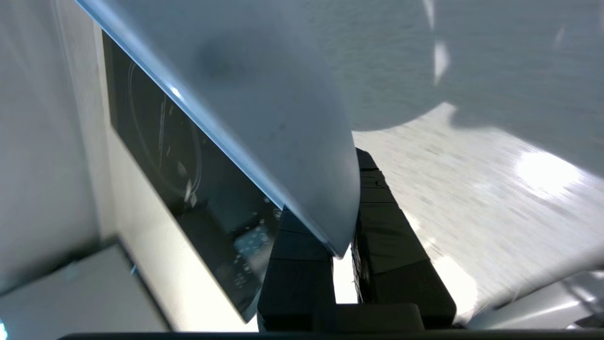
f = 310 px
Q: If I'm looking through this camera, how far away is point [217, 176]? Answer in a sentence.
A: The distance between the camera and point [217, 176] comes out to 38.6 cm.
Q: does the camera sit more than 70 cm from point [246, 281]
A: no
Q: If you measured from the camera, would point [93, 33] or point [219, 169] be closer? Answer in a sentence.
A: Between point [219, 169] and point [93, 33], the nearer to the camera turns out to be point [219, 169].
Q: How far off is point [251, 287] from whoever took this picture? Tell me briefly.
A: The depth of point [251, 287] is 42.9 cm.
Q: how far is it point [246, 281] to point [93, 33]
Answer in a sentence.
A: The vector from point [246, 281] to point [93, 33] has a length of 46.7 cm.
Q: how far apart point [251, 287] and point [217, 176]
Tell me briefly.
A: As the crow flies, point [251, 287] to point [217, 176] is 16.6 cm.
